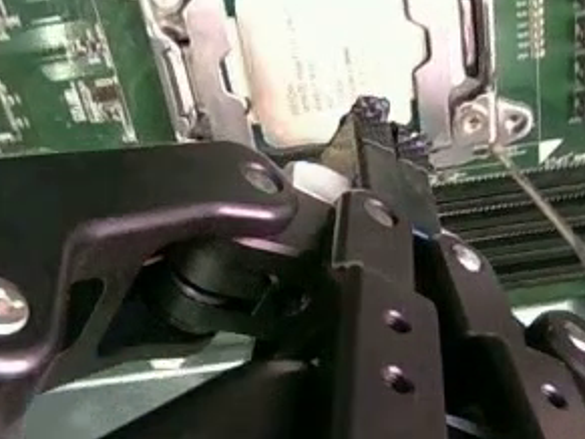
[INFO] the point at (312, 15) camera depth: 18.8 cm
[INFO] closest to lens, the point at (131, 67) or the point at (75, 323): The point at (75, 323)
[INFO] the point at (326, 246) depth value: 11.2 cm
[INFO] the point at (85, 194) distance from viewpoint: 9.1 cm
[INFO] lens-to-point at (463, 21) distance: 19.1 cm
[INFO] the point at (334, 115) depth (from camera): 20.1 cm
